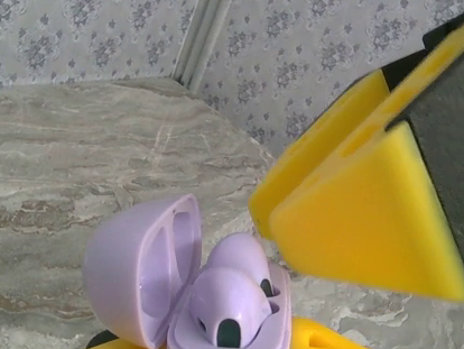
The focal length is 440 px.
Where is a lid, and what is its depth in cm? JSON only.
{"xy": [142, 256], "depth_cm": 6.7}
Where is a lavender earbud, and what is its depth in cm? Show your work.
Pixel: (230, 308)
Endpoints: (198, 277), (256, 335)
Span in the image = √((256 - 198)² + (335 - 277)²) = 82 px
Real span ≈ 1.3 cm
Depth = focal length · real span / span in the image = 440 · 1.3 / 82 = 7.0 cm
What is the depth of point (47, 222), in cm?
40.7
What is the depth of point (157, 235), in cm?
7.7
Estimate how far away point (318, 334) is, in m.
0.080
